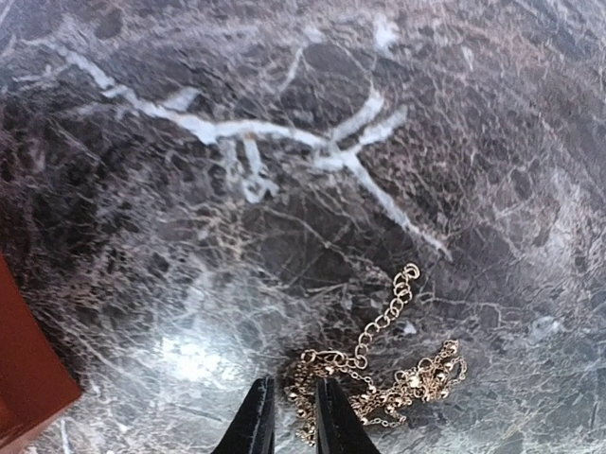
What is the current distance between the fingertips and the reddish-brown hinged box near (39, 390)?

10.4 centimetres

